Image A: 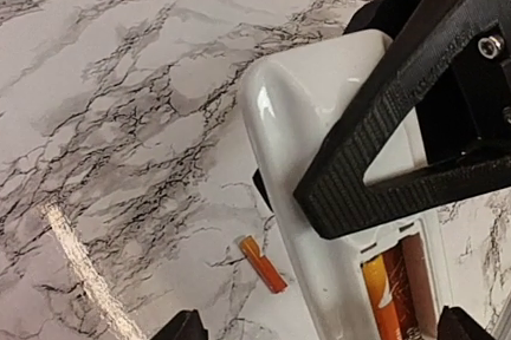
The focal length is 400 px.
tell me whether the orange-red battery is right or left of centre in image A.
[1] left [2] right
2
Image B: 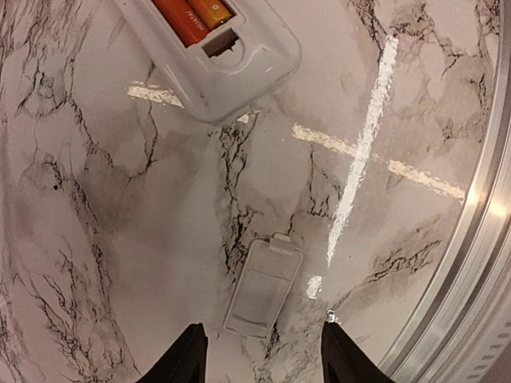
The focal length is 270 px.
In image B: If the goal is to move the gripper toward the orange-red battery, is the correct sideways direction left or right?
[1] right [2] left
2
